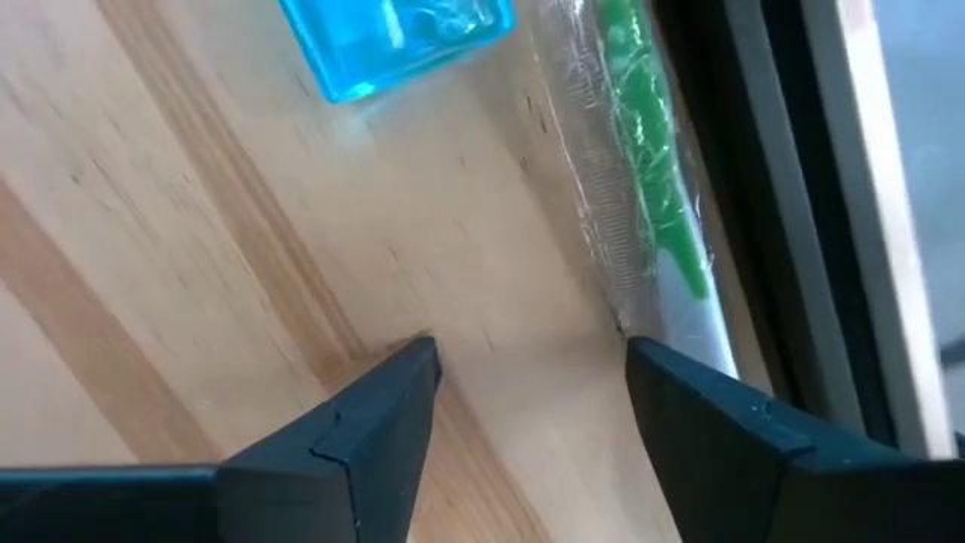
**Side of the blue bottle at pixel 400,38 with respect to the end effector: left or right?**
left

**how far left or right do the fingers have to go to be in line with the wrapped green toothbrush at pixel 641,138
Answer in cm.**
1.6 to the right

